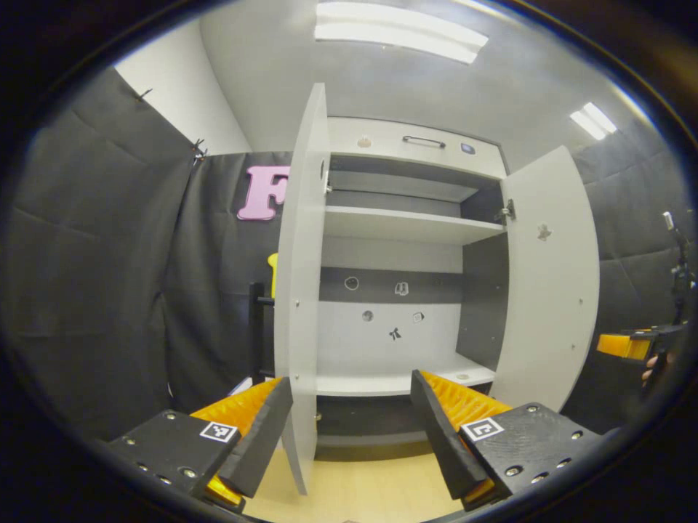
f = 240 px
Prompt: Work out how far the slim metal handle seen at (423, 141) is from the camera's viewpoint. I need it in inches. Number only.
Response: 19.0

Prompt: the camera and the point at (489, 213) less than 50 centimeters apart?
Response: no

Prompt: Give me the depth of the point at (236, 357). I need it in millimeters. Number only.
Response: 847

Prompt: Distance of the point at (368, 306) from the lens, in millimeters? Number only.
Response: 753

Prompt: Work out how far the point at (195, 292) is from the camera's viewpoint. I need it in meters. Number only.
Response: 0.872

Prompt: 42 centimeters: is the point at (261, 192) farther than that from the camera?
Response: yes

